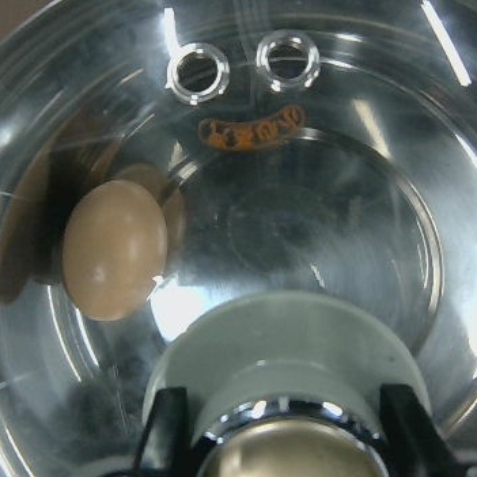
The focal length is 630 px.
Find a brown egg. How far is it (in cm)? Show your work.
Position in the image: (116, 227)
Edge pixels: (114, 181), (114, 318)
Size in pixels = 318 - 181 = 137 px
Physical size ~ 5.6 cm
Distance = focal length * physical size / size in pixels = 630 * 5.6 / 137 = 25.8 cm
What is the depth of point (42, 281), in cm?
24.8
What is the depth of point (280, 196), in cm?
28.3
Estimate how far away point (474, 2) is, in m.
0.179
